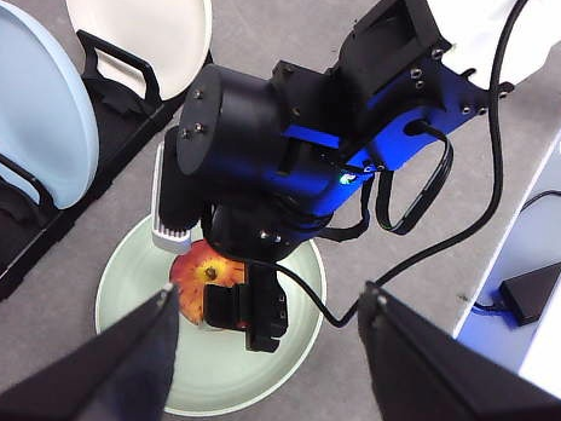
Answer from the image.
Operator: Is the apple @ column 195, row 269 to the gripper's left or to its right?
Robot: I'm going with left.
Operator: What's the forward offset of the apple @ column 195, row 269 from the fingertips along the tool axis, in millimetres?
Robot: 294 mm or so.
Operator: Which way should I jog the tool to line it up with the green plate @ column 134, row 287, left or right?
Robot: Left, that's it.
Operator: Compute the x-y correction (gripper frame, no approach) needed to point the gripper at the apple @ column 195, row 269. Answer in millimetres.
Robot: To line the gripper up with the apple @ column 195, row 269 in its own frame, it should move 63 mm to the left and 151 mm down.
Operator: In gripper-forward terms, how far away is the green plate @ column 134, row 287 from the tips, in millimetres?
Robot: About 325 mm along the axis.
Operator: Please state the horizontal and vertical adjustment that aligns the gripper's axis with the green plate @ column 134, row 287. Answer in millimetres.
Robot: Go 124 mm to the left and 187 mm down.
